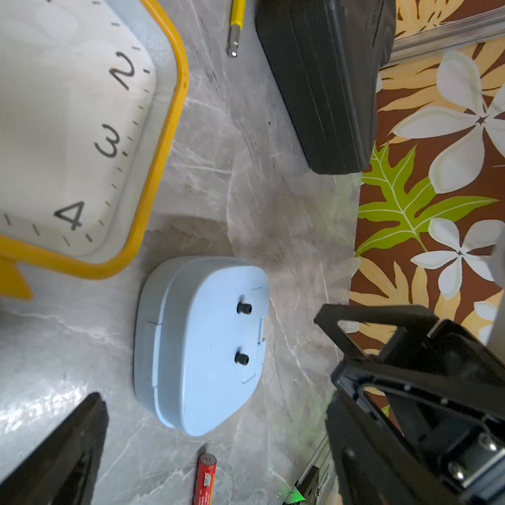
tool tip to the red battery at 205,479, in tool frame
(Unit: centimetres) Left by 0.8 cm / down by 15.1 cm / forward by 5.4 cm.
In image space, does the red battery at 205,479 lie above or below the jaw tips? Below.
